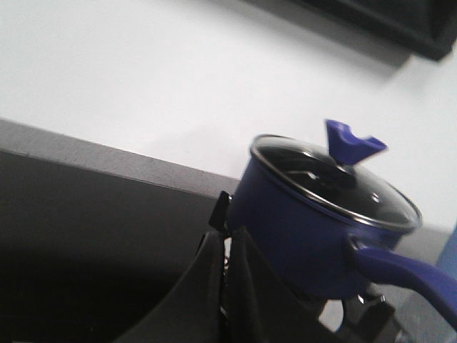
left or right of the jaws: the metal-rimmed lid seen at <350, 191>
right

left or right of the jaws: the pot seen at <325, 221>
right

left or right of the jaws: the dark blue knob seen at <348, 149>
right

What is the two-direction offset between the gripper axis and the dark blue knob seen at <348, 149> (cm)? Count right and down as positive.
(10.8, 3.0)

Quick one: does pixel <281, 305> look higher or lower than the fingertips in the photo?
lower

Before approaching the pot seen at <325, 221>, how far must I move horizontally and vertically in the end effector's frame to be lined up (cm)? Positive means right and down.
(7.7, 7.0)

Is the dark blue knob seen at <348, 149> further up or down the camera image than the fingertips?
up

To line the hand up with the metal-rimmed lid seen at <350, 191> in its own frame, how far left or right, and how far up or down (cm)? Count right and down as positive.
(10.8, 6.3)

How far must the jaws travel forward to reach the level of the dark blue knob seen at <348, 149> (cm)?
19.4

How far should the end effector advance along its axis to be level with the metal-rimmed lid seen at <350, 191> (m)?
0.178

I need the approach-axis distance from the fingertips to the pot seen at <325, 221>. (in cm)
13.9

